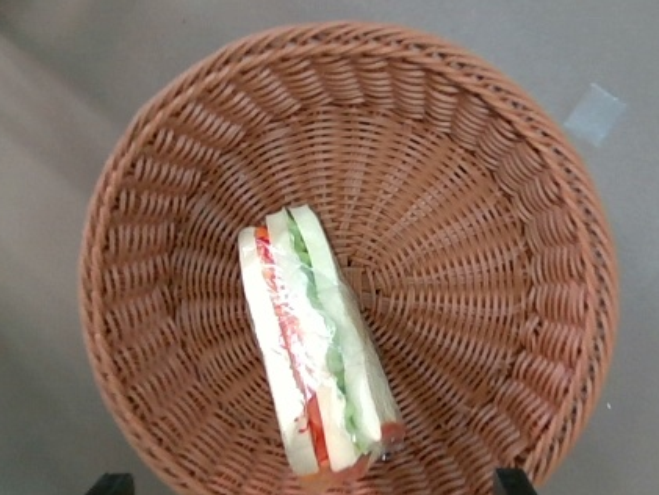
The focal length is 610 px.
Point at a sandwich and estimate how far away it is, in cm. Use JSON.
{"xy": [313, 340], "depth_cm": 29.4}
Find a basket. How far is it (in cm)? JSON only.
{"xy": [163, 185], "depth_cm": 35.2}
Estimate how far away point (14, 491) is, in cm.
42.5
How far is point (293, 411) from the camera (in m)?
0.279
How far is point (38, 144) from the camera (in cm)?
38.9
